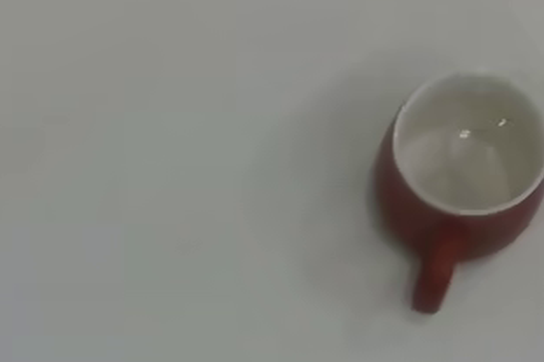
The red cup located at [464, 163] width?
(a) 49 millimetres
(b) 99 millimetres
(b) 99 millimetres
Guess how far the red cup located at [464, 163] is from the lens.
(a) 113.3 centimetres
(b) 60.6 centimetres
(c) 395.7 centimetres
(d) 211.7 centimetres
(b) 60.6 centimetres
